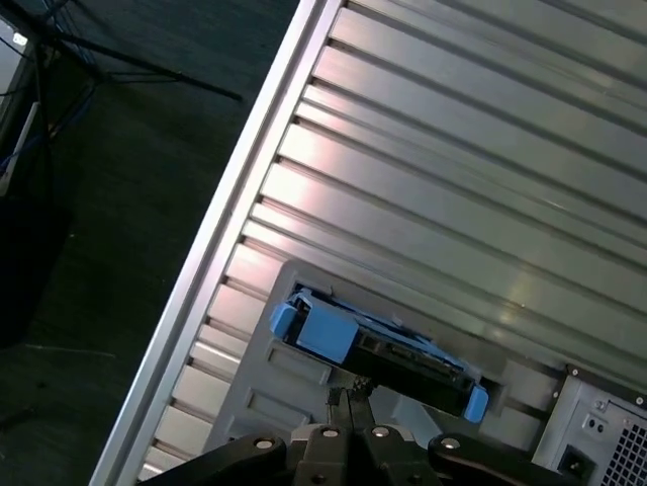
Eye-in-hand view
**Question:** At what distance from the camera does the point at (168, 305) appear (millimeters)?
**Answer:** 359 mm from the camera.

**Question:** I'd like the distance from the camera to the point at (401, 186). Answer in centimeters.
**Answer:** It's 36.4 cm away.

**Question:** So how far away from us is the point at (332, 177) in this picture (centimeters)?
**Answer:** 36.5 cm from the camera.

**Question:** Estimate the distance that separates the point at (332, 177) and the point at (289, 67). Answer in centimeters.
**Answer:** That's roughly 10.9 cm.

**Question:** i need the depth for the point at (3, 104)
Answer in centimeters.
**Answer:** 105.4 cm.

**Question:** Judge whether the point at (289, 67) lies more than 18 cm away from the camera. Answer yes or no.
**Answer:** Yes

